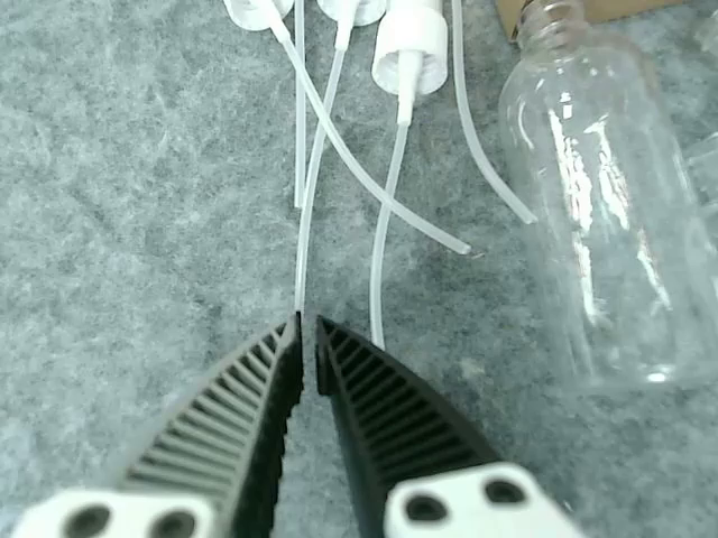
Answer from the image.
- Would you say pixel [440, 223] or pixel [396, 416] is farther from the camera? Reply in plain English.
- pixel [440, 223]
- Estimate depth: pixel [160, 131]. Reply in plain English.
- 16.0 cm, roughly.
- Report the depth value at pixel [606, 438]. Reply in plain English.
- The camera is 13.4 cm from pixel [606, 438].
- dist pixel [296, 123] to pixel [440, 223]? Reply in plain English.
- Approximately 5.4 cm.
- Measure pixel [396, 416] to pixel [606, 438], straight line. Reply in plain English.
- Just about 7.0 cm.
